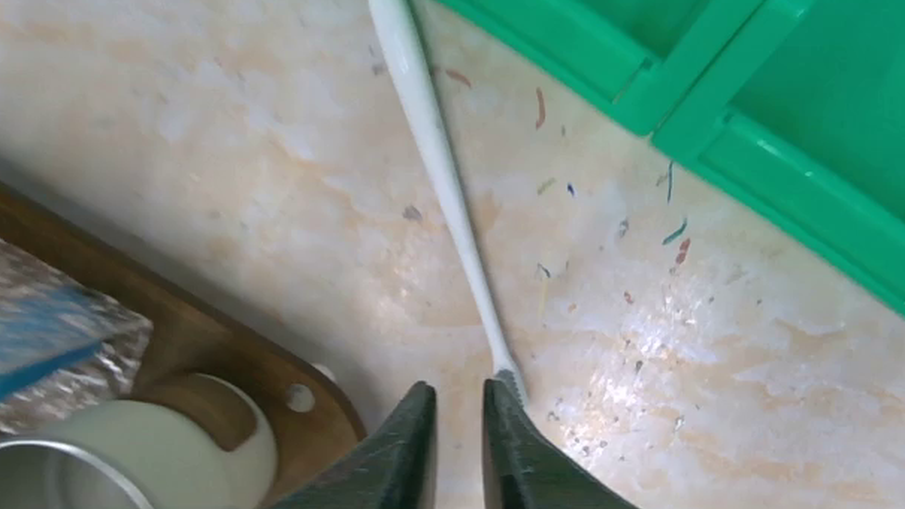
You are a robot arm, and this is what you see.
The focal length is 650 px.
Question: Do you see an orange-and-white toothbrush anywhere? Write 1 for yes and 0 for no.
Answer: 0

